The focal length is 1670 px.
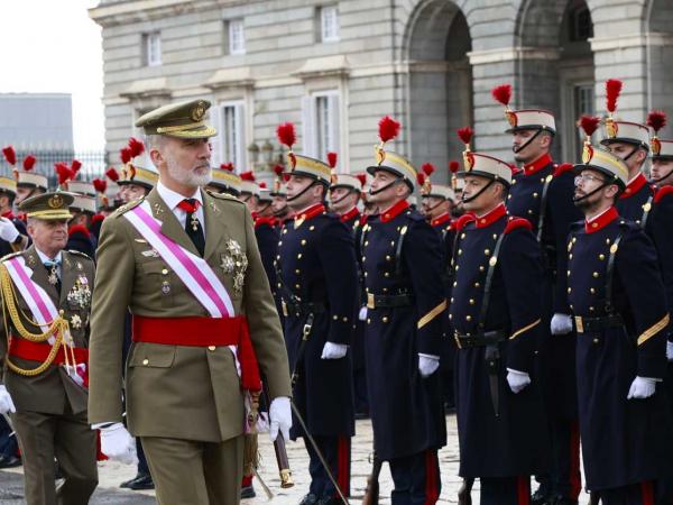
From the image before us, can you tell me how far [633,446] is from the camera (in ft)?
27.5

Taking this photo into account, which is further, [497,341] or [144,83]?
[144,83]

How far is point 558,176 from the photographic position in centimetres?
1005

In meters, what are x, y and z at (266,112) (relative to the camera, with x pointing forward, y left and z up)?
(41.16, 1.73, 3.45)

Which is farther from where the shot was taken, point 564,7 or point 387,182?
point 564,7

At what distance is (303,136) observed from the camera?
39.8 m

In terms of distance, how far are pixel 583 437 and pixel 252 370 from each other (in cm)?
255

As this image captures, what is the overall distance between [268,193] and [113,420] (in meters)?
9.12

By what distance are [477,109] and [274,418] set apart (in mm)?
29044

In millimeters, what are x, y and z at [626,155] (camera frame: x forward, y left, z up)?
(9966, -1733, 580)

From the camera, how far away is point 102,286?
6556 mm

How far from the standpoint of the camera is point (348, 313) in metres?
9.98

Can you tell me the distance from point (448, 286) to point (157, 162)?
8983 millimetres

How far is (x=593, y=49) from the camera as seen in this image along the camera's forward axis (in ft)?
105

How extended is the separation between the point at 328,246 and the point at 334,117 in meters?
28.9

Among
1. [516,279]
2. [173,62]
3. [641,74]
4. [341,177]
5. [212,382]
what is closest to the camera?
[212,382]

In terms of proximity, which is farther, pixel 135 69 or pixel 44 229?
pixel 135 69

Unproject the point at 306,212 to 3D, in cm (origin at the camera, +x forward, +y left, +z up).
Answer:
(1036, 18, 25)

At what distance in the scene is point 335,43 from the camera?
127 ft

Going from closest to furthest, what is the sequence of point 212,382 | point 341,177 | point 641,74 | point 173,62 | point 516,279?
point 212,382, point 516,279, point 341,177, point 641,74, point 173,62

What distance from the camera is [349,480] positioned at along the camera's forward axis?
10.1m

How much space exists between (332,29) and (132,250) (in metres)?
33.1

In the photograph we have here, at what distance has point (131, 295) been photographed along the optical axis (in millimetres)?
6579
